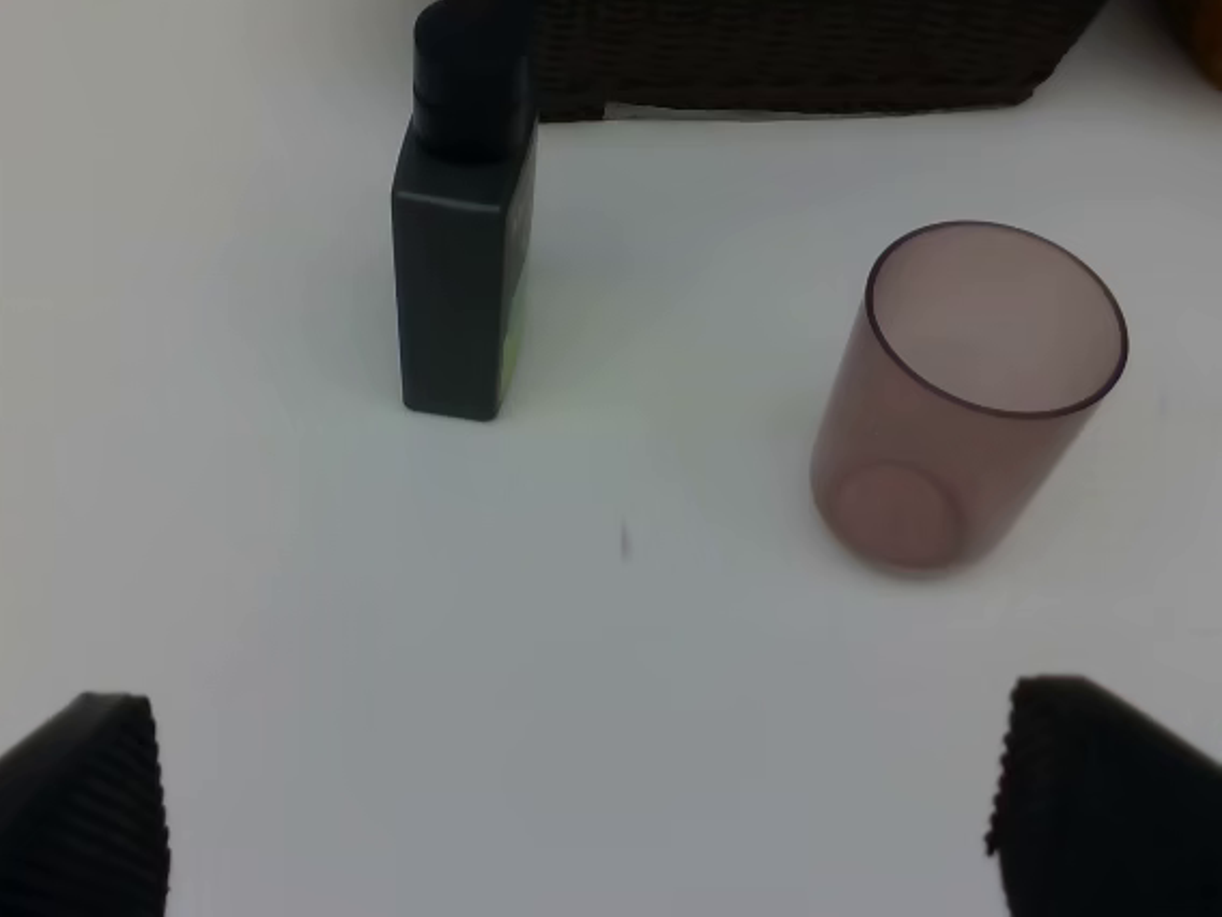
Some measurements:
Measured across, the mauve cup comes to 66 mm.
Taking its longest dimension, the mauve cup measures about 108 mm.
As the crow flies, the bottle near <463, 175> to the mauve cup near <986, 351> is 167 mm.
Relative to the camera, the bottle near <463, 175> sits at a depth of 369 mm.
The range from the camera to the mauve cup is 399 mm.
